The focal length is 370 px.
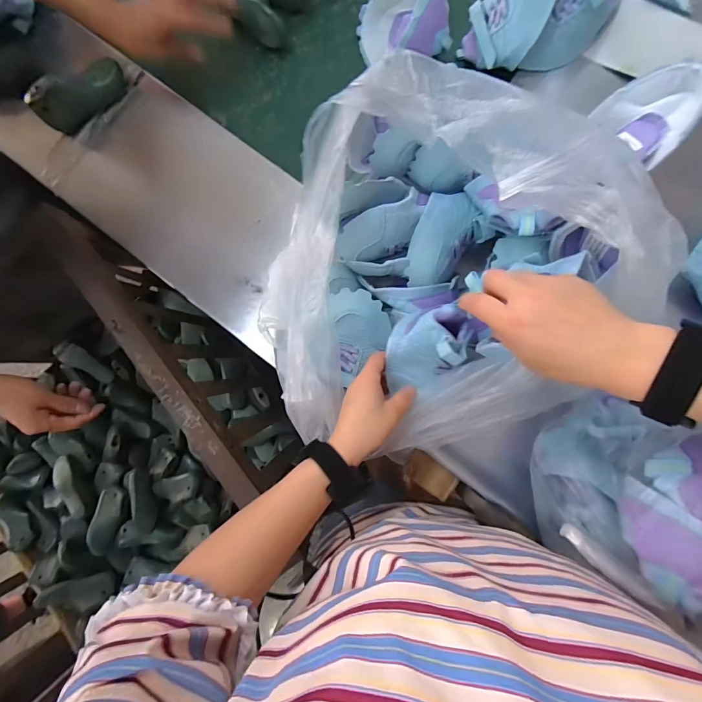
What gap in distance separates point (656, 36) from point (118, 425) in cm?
120.2

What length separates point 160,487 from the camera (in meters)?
0.850

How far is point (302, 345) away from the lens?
14.29 inches

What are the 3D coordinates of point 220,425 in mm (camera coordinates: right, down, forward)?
(-181, 104, 507)

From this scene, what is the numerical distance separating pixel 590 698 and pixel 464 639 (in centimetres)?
5.0

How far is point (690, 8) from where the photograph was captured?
0.496m

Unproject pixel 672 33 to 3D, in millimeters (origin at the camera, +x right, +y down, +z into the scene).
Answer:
(413, -407, 470)

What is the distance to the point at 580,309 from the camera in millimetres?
262

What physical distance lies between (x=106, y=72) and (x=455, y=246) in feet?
1.884

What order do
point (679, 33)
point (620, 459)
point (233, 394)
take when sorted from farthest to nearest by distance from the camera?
point (233, 394)
point (679, 33)
point (620, 459)

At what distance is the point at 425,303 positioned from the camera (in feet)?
1.490

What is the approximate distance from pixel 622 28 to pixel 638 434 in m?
0.549

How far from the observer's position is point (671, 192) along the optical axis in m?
0.514

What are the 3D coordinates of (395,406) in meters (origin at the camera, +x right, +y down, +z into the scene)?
(0.046, 0.056, 0.373)

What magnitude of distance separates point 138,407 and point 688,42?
1181 mm

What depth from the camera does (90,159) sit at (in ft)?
1.884

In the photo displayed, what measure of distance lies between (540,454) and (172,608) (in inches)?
14.84

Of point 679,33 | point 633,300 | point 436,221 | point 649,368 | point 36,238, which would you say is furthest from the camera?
point 36,238

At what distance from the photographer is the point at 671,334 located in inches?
9.12

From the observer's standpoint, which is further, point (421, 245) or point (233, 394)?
point (233, 394)

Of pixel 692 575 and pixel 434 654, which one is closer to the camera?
pixel 434 654

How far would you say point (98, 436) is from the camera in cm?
89.1

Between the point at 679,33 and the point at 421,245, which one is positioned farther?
the point at 679,33
